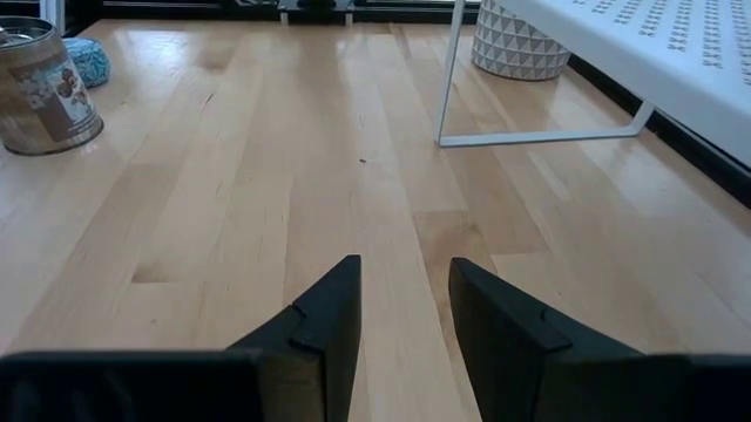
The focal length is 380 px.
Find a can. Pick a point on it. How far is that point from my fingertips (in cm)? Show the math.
Where the fingertips would meet: pixel (410, 275), depth ≈ 10.9 cm
Can: pixel (51, 121), depth ≈ 31.4 cm
Forward = object depth - fingertip depth = 31.4 - 10.9 = 20.5 cm
Right of the fingertips ≈ -27.7 cm
Down from the fingertips ≈ -9.2 cm
Straight-line distance = √(forward² + right² + down²) = √(20.5² + (-27.7)² + (-9.2)²) = 35.7 cm
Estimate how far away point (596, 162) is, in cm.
35.9
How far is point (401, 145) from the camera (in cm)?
36.5
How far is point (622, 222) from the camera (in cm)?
29.7
